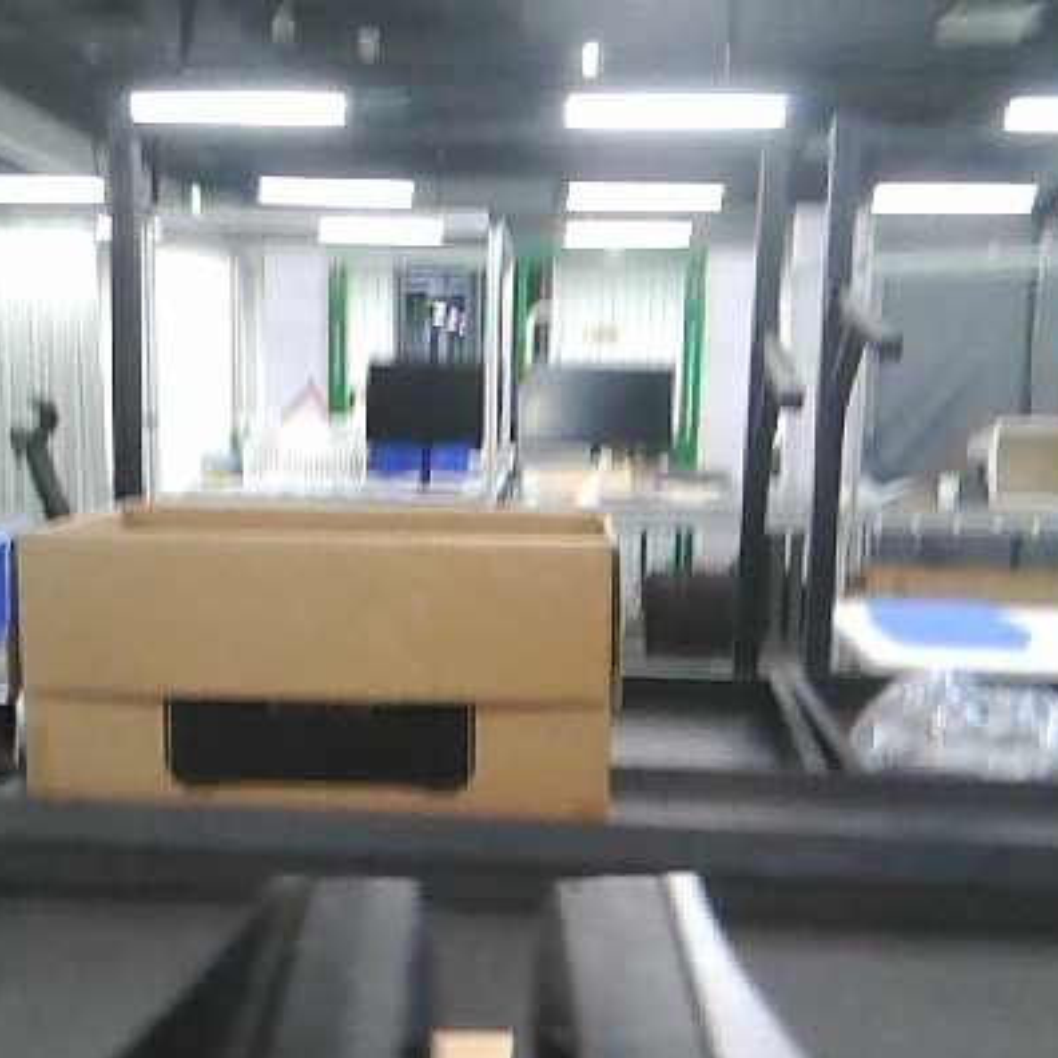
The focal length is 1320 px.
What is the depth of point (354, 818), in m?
1.004
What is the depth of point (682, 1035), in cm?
7.7
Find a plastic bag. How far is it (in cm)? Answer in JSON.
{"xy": [944, 722], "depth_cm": 172.1}
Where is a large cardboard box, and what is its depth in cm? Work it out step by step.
Pixel: (257, 655)
Opposite edges: (21, 645), (614, 666)
Span in the image = √((614 − 21)² + (666 − 645)²) = 593 px
Real span ≈ 44.9 cm
Distance = focal length × real span ÷ span in the image = 1320 × 44.9 ÷ 593 = 99.9 cm
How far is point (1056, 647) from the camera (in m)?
2.318
